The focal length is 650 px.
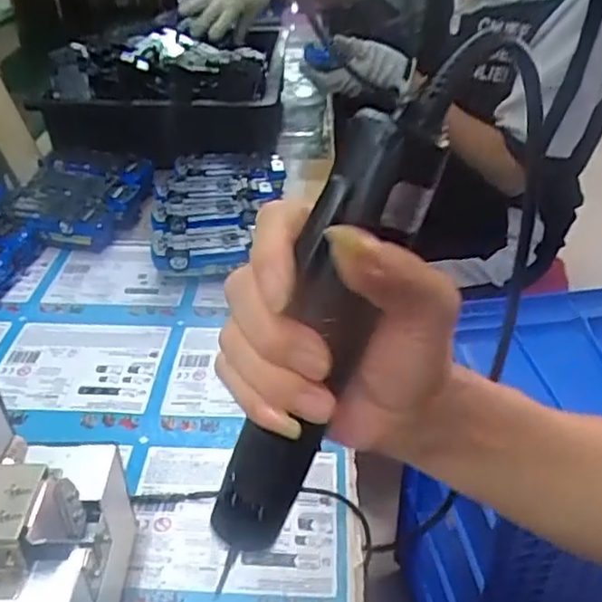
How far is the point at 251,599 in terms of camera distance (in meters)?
0.36

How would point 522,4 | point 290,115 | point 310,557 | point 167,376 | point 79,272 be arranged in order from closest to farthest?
point 310,557, point 167,376, point 79,272, point 522,4, point 290,115

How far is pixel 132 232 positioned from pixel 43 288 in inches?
5.52

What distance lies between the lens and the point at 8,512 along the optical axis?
0.29m

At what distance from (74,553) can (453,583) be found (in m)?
0.56

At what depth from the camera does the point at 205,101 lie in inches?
32.15

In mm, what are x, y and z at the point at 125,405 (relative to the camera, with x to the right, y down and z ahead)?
(-136, 81, 497)

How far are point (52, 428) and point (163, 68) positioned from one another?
58.7cm

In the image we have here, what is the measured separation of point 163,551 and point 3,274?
354mm

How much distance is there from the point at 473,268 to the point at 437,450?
2.575 ft

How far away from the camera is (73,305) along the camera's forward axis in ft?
2.00

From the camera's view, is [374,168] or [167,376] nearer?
[374,168]

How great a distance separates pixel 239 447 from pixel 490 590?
0.59 m

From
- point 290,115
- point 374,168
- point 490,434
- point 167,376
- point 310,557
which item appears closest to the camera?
point 374,168

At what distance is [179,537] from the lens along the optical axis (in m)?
0.40

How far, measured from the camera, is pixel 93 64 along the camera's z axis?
938mm

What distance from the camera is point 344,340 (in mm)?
272

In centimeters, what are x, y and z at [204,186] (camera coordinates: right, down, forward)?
(-10.9, -12.7, 72.9)

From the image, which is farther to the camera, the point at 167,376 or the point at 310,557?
the point at 167,376

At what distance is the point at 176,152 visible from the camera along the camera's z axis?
3.157 feet

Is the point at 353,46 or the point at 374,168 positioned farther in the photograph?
the point at 353,46

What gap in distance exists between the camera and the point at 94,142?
3.064 feet

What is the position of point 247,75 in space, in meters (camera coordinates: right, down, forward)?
(-0.073, -0.304, 0.888)
